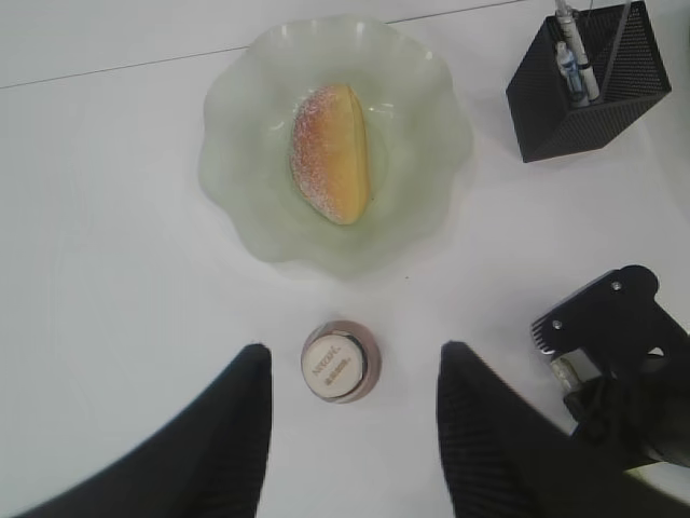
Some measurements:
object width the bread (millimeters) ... 63
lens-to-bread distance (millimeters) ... 412
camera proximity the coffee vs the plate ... coffee
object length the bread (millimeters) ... 113
